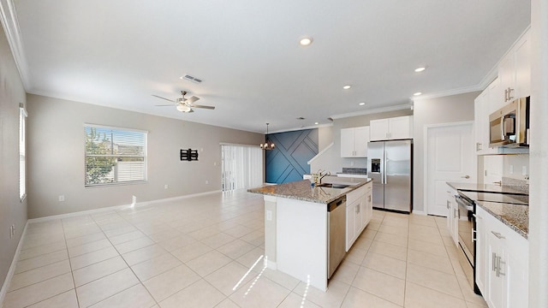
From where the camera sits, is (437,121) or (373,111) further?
(373,111)

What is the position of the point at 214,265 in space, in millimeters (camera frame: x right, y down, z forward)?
(-736, 1382, 2369)

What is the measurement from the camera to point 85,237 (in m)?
3.21

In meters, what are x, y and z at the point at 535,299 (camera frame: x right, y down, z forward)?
(1.19, 0.67, 0.87)

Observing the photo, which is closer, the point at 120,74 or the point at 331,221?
the point at 331,221

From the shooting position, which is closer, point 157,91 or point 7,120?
point 7,120

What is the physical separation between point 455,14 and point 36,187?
7250 millimetres

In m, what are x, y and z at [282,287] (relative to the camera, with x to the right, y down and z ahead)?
(0.08, 1.38, 1.97)

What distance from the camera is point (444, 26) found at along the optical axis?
205cm

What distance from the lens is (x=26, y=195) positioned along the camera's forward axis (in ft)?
12.4

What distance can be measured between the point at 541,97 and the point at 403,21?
1.60 metres

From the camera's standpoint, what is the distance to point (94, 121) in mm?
4629

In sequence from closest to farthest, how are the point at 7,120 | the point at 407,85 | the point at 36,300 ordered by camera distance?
1. the point at 36,300
2. the point at 7,120
3. the point at 407,85

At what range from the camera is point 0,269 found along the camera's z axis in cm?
183

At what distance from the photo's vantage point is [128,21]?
1.98 metres

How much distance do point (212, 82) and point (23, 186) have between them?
12.9ft

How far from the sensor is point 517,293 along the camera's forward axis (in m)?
1.14

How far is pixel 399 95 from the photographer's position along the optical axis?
4.27 meters

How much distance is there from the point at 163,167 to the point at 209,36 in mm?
4911

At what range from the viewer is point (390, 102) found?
478 cm

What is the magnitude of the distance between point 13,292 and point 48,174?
10.4 ft

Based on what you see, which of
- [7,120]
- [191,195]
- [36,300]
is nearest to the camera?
[36,300]

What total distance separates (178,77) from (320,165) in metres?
5.03
